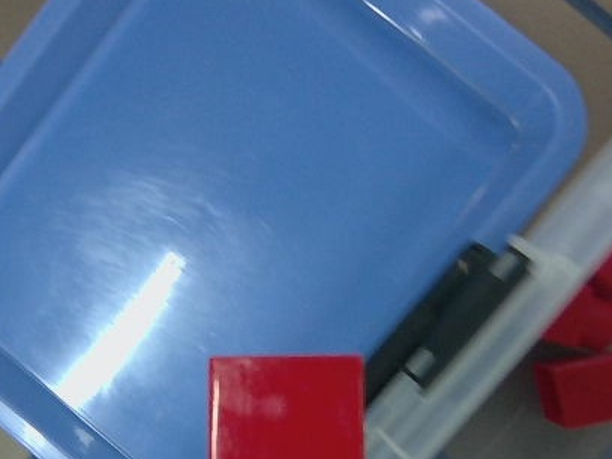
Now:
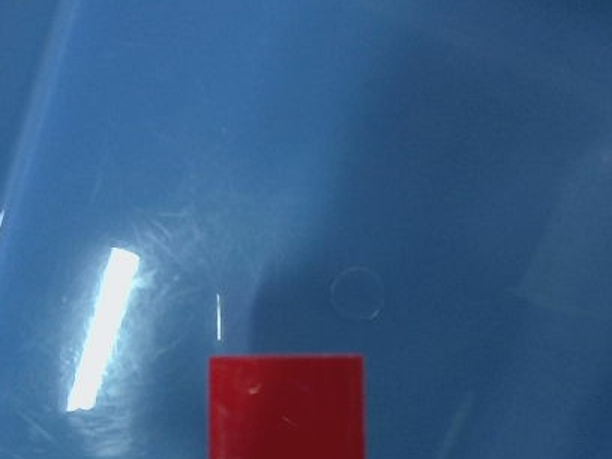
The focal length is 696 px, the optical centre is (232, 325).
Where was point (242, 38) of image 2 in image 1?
[238, 25]
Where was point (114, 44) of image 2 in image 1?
[177, 7]
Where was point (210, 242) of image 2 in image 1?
[188, 117]
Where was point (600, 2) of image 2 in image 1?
[417, 67]
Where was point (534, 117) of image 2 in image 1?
[367, 112]
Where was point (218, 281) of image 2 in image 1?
[184, 138]
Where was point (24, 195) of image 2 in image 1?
[107, 63]
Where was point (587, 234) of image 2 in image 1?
[375, 180]
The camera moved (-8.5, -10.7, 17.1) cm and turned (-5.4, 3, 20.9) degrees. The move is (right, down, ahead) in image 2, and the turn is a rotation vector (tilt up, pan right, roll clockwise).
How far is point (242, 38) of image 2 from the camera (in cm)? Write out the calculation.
Same point in image 1: (238, 25)
Lens distortion: small
With the camera's turn undone = (238, 25) rotated by (5.4, -3, -20.9) degrees = (76, -31)
Disparity in x = 76 - 242 = -166 px
Pixels from centre = 76 - 232 = -156 px
Depth = (focal length × move right - pixels from centre × move ahead) / disparity = (696 × (-8.5) - (-156) × 17.1) / (-166) = (-5916 - (-2667.6)) / (-166) = -3248.4 / (-166) = 19.6 cm
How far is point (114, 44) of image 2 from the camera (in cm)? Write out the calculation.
Same point in image 1: (177, 7)
Lens distortion: small
With the camera's turn undone = (177, 7) rotated by (5.4, -3, -20.9) degrees = (9, -28)
Disparity in x = 9 - 114 = -105 px
Pixels from centre = 9 - 232 = -223 px
Depth = (focal length × move right - pixels from centre × move ahead) / disparity = (696 × (-8.5) - (-223) × 17.1) / (-105) = (-5916 - (-3813.3)) / (-105) = -2102.7 / (-105) = 20.0 cm
